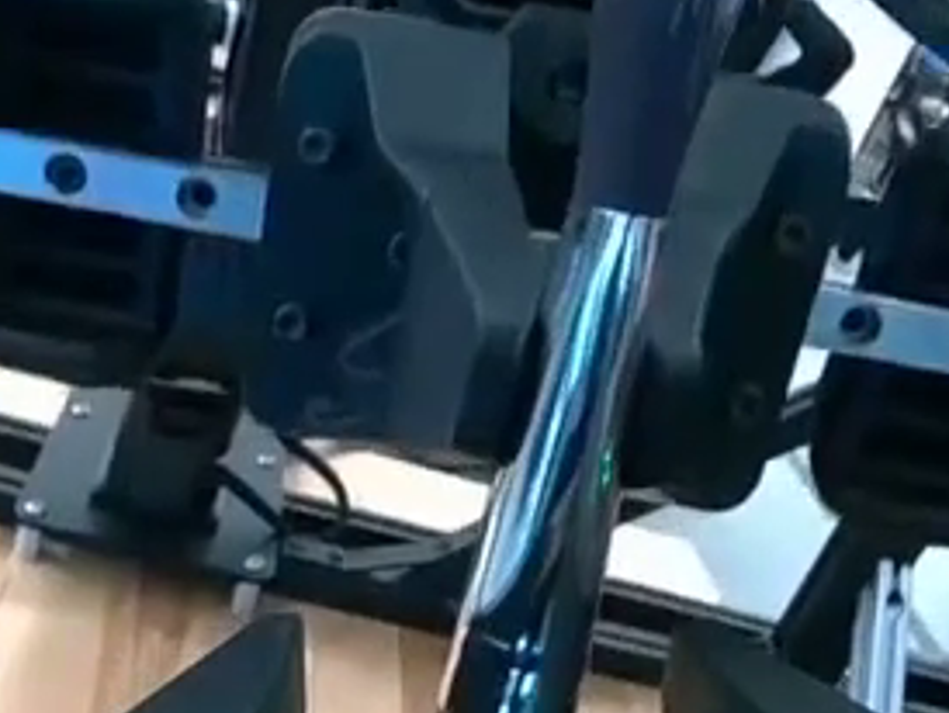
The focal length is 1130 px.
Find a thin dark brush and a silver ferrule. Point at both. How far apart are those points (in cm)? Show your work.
Thin dark brush: at (687, 5), depth ≈ 8.4 cm
Silver ferrule: at (517, 666), depth ≈ 9.9 cm
Difference in the image plane ≈ 5.3 cm
Depth difference = 9.9 − 8.4 = 1.5 cm
Straight-line distance = √(difference in the image plane² + depth difference²) = √(5.3² + 1.5²) = 5.5 cm
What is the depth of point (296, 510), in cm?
60.7
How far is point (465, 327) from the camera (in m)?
0.104
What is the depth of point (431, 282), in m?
0.119
